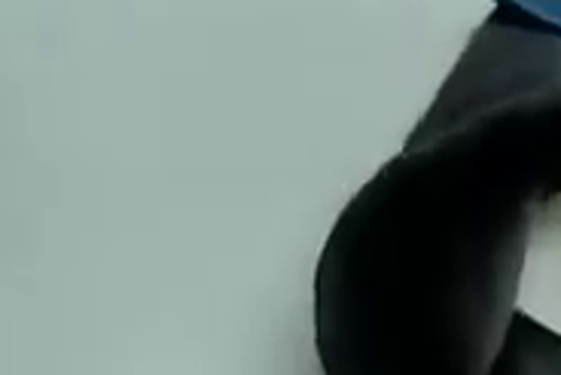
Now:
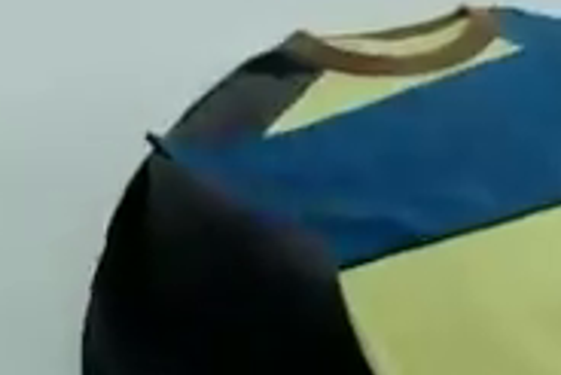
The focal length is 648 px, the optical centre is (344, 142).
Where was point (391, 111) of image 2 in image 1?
out of view
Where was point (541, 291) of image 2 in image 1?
out of view
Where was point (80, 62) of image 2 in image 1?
out of view
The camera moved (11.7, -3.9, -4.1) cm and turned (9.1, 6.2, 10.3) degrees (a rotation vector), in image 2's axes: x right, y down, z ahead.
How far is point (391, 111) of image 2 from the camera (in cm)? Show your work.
Same point in image 1: out of view, so can't triangulate
Estimated depth ≈ 33.9 cm
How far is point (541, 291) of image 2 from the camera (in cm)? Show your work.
Same point in image 1: out of view, so can't triangulate
Estimated depth ≈ 24.3 cm
